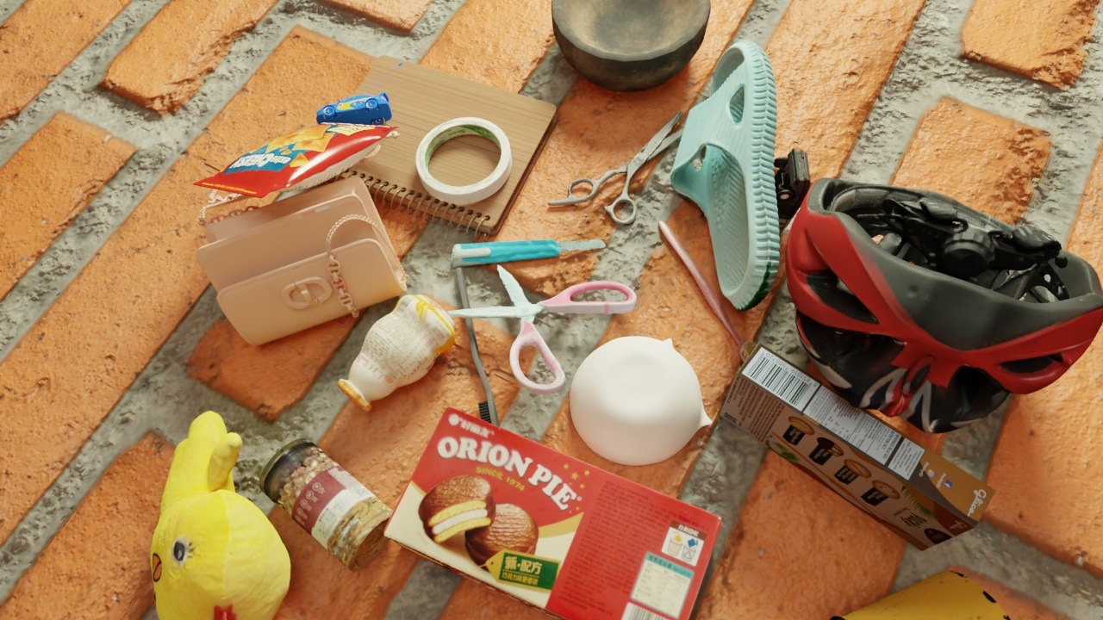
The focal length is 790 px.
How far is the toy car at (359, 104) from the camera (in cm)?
80.8
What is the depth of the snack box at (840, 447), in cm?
60.8
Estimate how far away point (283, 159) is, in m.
0.69
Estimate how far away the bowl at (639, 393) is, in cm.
66.6
